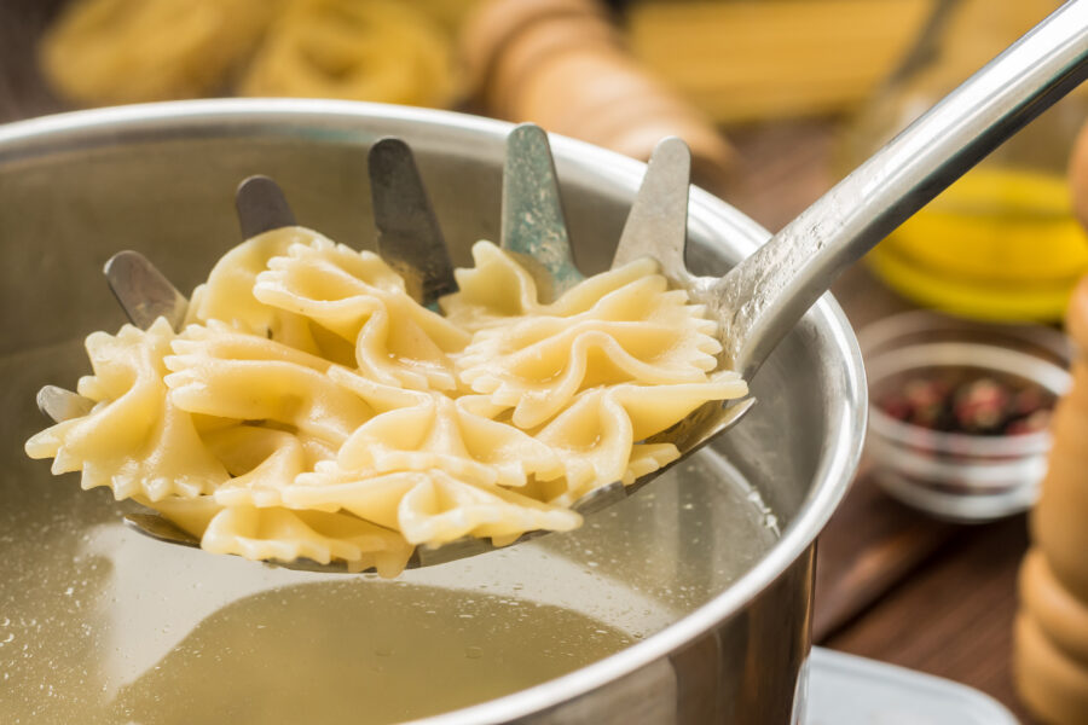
Comparing how far the small glass bowl @ (960,456) and the metal spoon prong @ (536,208) are from the camera, the nearer is the metal spoon prong.
For the metal spoon prong @ (536,208), the width is 0.5in.
The small glass bowl @ (960,456) measures 2.1in across.
